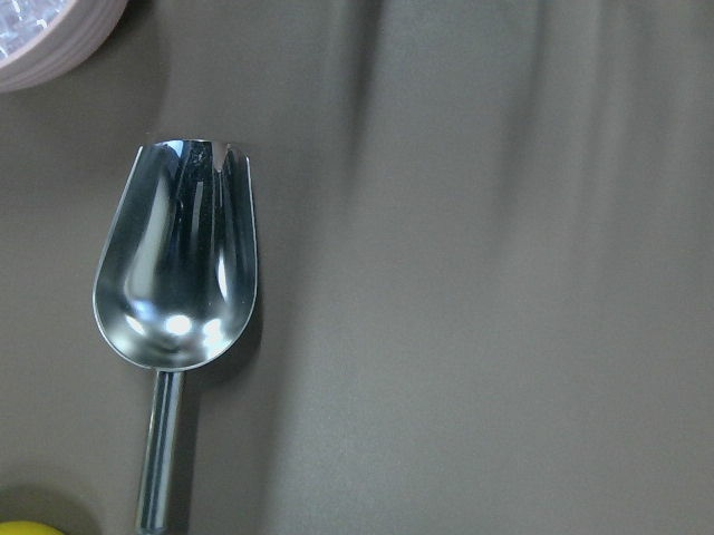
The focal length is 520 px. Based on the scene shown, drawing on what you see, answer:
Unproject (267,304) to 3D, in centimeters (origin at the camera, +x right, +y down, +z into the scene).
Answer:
(-6.2, 2.6, 34.9)

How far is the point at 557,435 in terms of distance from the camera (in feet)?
1.151

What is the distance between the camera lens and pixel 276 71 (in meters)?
0.342

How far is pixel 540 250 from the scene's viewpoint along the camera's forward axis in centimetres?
34.5

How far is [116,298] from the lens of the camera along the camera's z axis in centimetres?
31.3

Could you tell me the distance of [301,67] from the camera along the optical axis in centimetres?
34.2

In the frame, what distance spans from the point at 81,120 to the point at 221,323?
0.168 meters

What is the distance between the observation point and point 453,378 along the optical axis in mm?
350

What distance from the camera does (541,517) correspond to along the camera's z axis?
354 mm

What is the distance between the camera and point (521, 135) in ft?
1.121

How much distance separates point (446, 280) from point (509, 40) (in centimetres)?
16.3

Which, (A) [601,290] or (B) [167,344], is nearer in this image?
(B) [167,344]

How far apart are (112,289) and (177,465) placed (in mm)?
133

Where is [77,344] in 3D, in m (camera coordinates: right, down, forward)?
(-0.192, 0.054, 0.352)

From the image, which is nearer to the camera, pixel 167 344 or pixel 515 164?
pixel 167 344

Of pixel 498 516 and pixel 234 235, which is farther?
pixel 498 516

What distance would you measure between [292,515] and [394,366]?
12.5 cm

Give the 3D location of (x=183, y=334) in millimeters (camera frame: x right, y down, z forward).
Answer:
(-108, 43, 320)

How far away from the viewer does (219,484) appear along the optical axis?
355 millimetres

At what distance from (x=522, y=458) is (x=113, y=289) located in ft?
0.948

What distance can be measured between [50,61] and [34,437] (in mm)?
249
